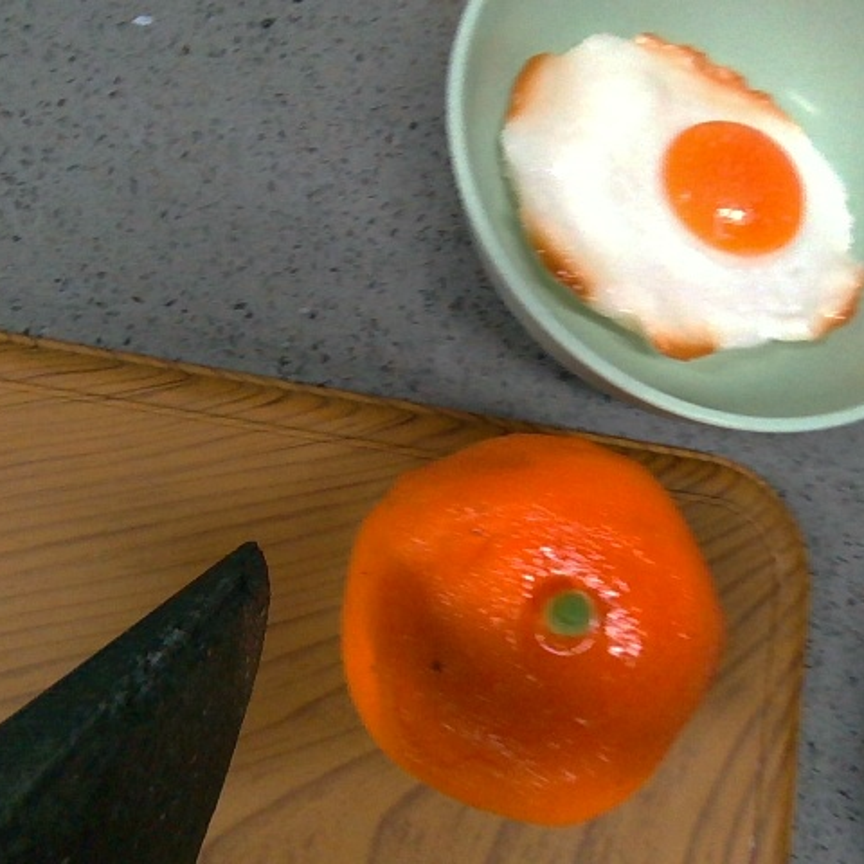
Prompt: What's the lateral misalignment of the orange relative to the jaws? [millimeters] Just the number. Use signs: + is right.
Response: -5

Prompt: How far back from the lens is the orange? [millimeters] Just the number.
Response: 113

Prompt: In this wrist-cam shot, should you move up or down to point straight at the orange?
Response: down

